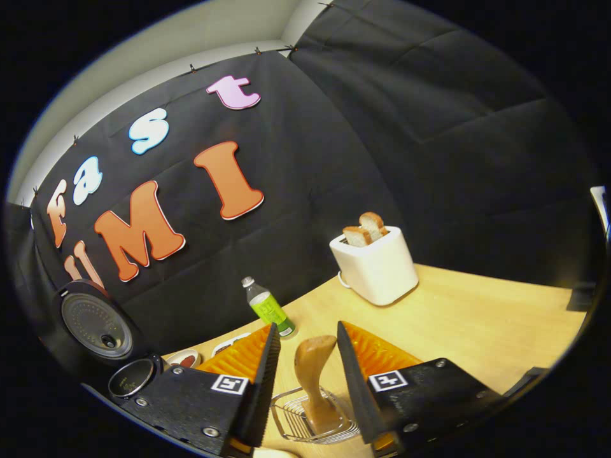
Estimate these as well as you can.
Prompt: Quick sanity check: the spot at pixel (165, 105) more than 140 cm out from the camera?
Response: No.

